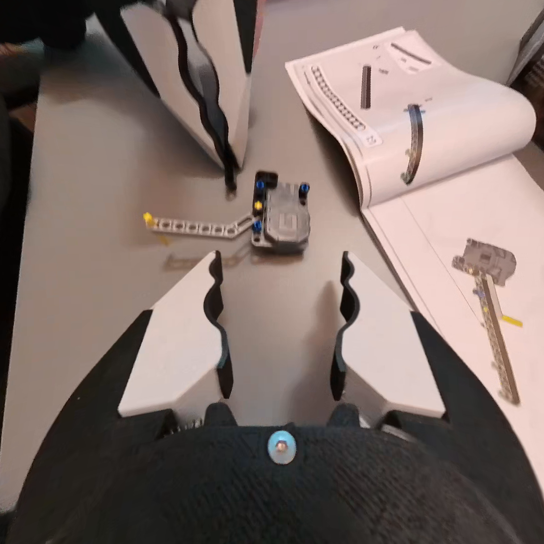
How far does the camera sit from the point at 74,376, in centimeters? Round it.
18 centimeters
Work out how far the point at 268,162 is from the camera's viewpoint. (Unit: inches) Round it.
9 inches
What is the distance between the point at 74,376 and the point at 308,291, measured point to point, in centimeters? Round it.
17 centimeters
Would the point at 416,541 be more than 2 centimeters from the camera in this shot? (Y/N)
Y
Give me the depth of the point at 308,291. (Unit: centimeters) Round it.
18 centimeters
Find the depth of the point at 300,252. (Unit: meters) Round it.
0.18 meters
